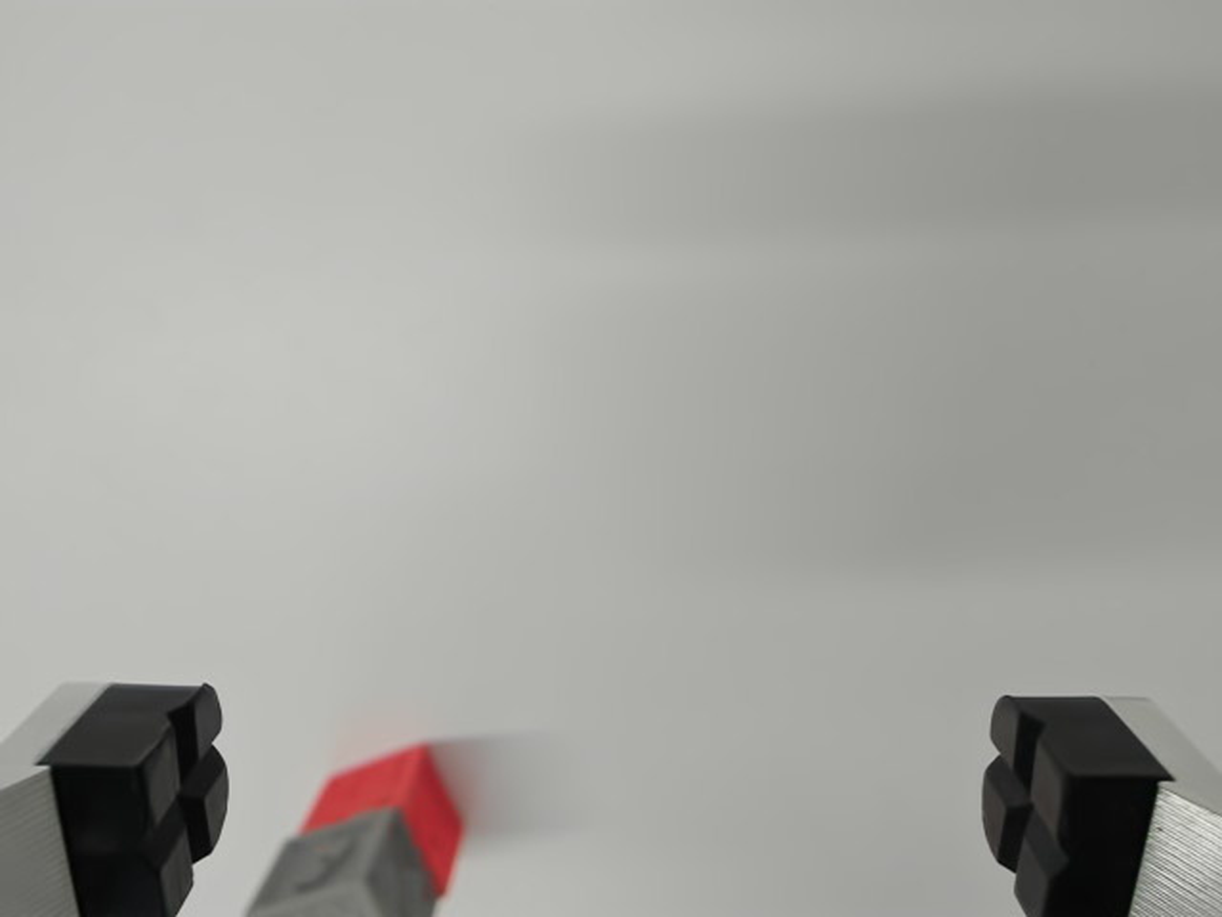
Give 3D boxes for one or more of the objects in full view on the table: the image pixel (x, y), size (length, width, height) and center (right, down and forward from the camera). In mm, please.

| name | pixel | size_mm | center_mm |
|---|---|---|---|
| red cube | [407, 782] | [72, 46, 41] | [-102, 165, 473] |

